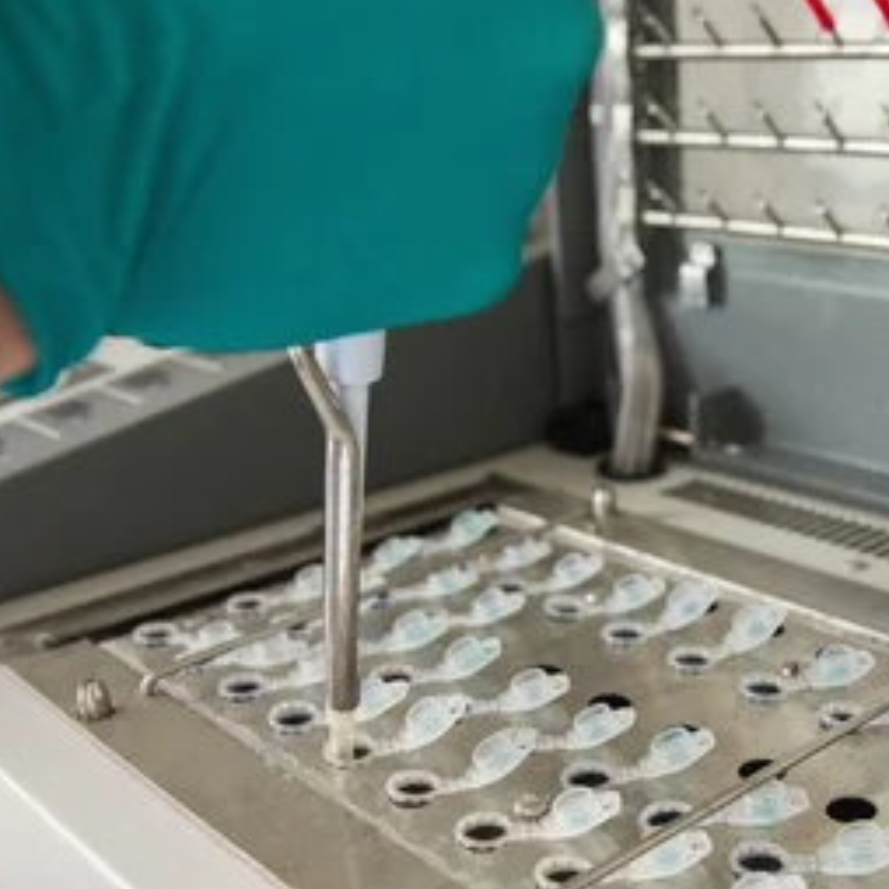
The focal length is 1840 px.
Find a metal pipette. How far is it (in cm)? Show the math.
Position in the image: (341, 516)
Edge pixels: (341, 341), (344, 764)
Size in the image = sqrt((344 - 341)^2 + (764 - 341)^2) = 423 px
Physical size ≈ 7.4 cm
Distance = focal length * physical size / size in the image = 1840 * 7.4 / 423 = 32.2 cm
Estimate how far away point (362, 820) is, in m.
0.325
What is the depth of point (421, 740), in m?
0.353
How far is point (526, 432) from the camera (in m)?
0.529
